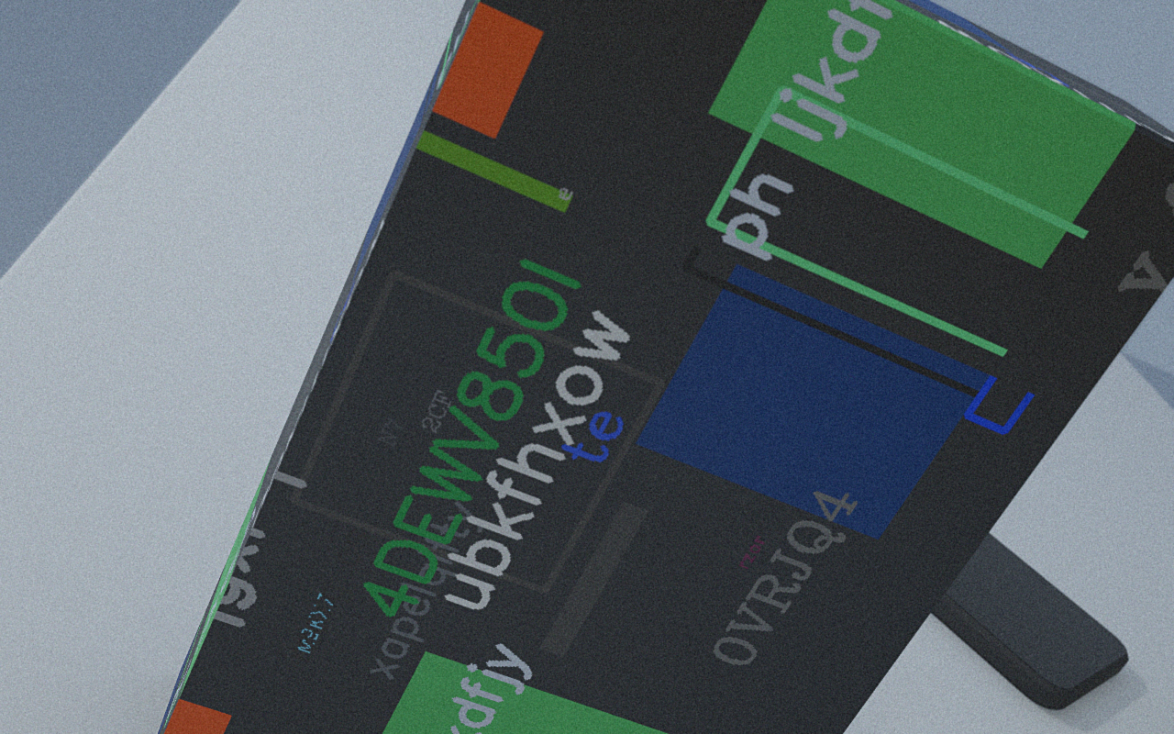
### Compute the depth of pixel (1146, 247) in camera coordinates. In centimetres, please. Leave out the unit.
17.3

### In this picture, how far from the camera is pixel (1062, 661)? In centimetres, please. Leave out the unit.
40.1

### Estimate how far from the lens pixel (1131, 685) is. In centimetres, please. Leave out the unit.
42.8

